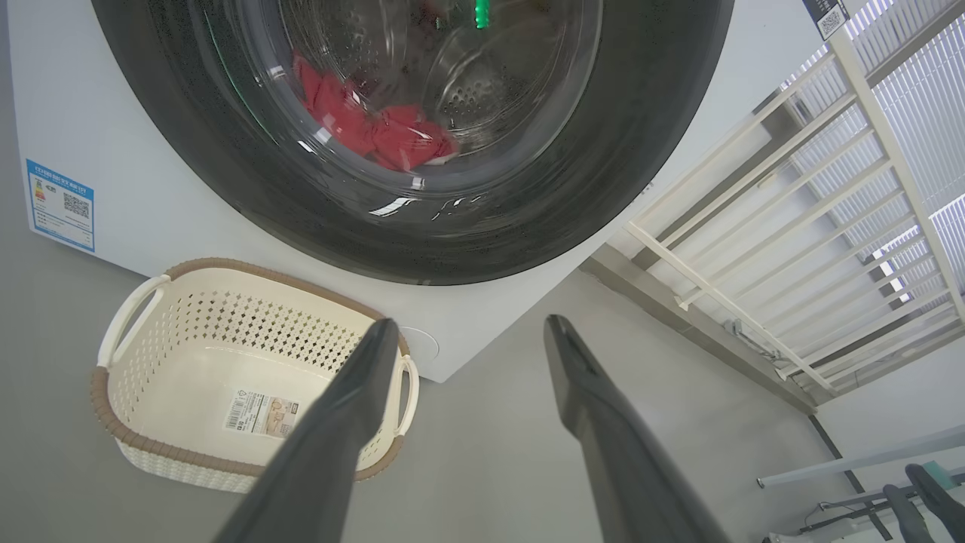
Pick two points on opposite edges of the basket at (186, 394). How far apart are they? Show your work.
Real span ≈ 23.7 cm
Edge pixels: (133, 463), (281, 273)
Span in the image = √((281 − 133)² + (463 − 273)²) = 241 px
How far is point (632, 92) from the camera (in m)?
0.31
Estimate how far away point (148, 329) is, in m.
0.36
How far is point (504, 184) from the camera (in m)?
0.39
